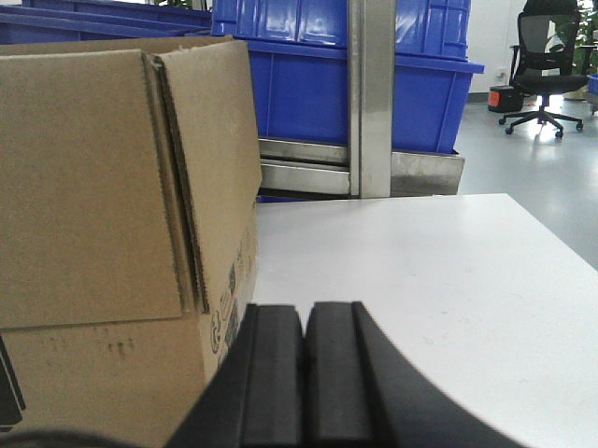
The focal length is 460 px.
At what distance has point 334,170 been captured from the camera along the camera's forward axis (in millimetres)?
737

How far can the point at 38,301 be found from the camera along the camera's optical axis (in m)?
0.24

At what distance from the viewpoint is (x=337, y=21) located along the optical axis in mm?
716

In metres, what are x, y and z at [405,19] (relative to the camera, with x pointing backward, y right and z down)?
(-0.720, 0.166, -0.294)

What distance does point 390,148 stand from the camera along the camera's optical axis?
2.323 ft

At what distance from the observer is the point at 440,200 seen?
28.33 inches

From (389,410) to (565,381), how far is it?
0.37 m

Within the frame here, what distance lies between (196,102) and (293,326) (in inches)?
7.36

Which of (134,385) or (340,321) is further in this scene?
(134,385)

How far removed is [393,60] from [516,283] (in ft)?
1.15

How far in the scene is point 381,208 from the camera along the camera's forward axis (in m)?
0.70

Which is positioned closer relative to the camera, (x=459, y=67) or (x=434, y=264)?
(x=434, y=264)

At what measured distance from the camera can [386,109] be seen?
0.69 m

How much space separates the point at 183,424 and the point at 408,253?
520mm

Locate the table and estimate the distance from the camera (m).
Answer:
[420, 262], 0.546 m

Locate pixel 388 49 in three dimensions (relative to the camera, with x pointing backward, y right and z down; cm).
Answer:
(-65.3, 12.7, -22.5)

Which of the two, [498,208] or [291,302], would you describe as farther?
[498,208]

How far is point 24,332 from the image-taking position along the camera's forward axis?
0.26 metres
